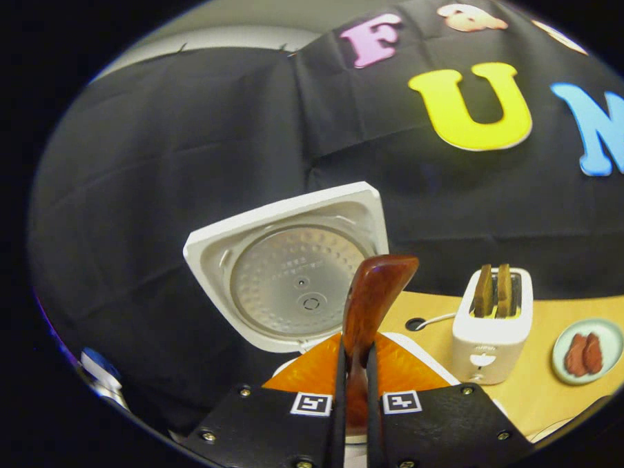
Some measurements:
**How far away does the spot at 325,286 sit from the point where this was shot?
A) 48 cm B) 26 cm**
B)

**Guess how far the spot at 394,216 is from the lens.
A) 38 cm B) 108 cm C) 64 cm D) 22 cm**
C)

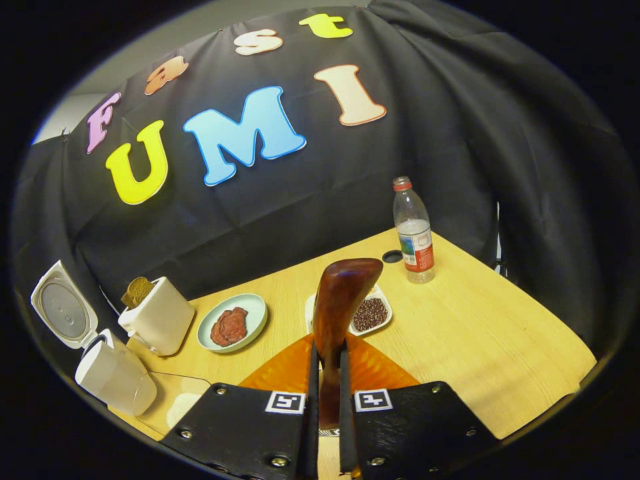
**How far away does the spot at 309,401 sit from the point where this was shot?
A) 6 cm B) 9 cm**
A)

**Guess how far the spot at 447,116 is from the lens.
A) 48 cm B) 88 cm C) 160 cm D) 27 cm**
A)

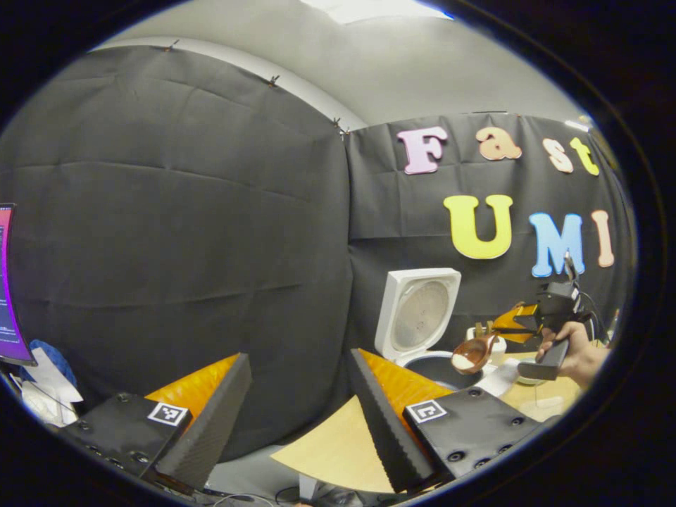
**How far away does the spot at 236,302 sit from the point where this was shot?
A) 66 cm B) 140 cm C) 32 cm**
A)

**Guess how far the spot at 393,224 is from the lens.
A) 32 cm B) 60 cm C) 113 cm**
C)

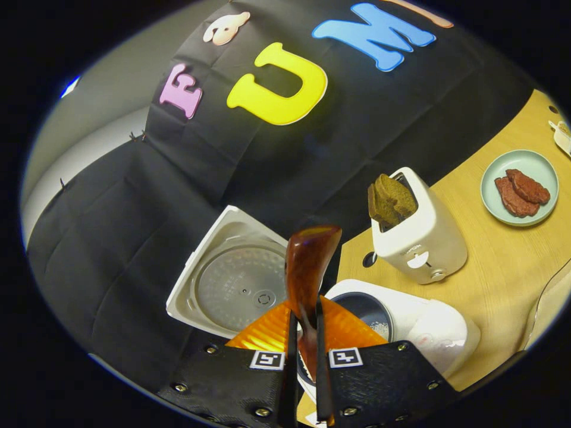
**How far away does the spot at 224,120 sit from the point where this was shot?
A) 59 cm B) 167 cm C) 118 cm D) 84 cm**
A)

**Guess how far the spot at 446,265 is from the lens.
A) 13 cm B) 44 cm C) 83 cm D) 24 cm**
D)

